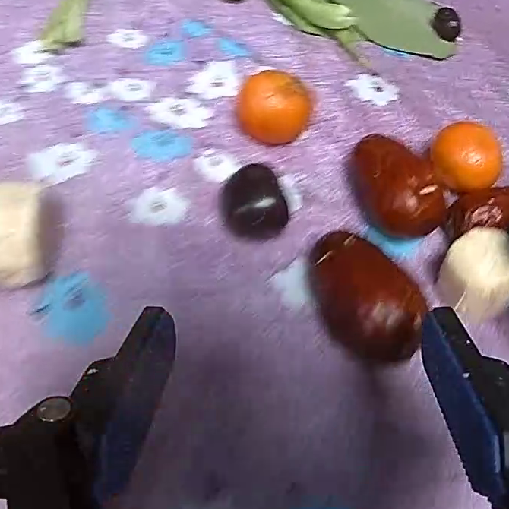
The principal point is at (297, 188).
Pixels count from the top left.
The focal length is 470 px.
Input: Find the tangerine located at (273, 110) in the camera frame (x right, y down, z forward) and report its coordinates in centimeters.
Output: -1.1, -3.3, 18.9
